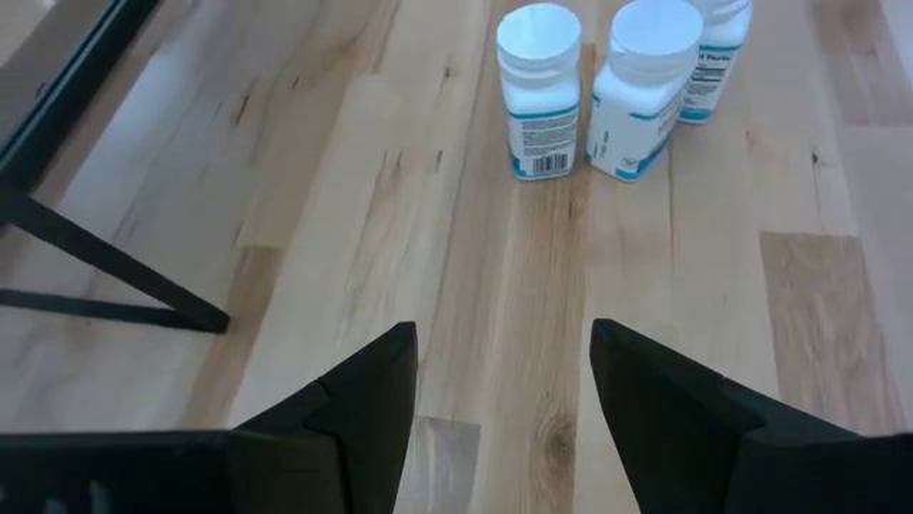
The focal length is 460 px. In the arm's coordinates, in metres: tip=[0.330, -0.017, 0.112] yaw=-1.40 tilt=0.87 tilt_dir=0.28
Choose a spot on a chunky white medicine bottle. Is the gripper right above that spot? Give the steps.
Chunky white medicine bottle: pixel (715, 47)
Where the gripper would land: (518, 431)
Gap right in the picture ≈ 0.109 m
Gap up in the picture ≈ 0.168 m
Picture right, in the arm's axes = (cos(yaw), sin(yaw)) = (cos(-1.40), sin(-1.40)) = (0.170, -0.985)
Picture up, in the arm's axes = (-sin(yaw), cos(yaw)) = (0.985, 0.170)
Move = gap right · picture right + gap up · picture up = 0.109 · (0.170, -0.985) + 0.168 · (0.985, 0.170) = (0.184, -0.079) m
New position = tip + move = (0.330, -0.017) + (0.184, -0.079) = (0.514, -0.096) m
Distance to move = √(0.184² + (-0.079)²) = 0.200 m
Lined up (within 0.02 m)? 0.200 ≥ 0.02, so no
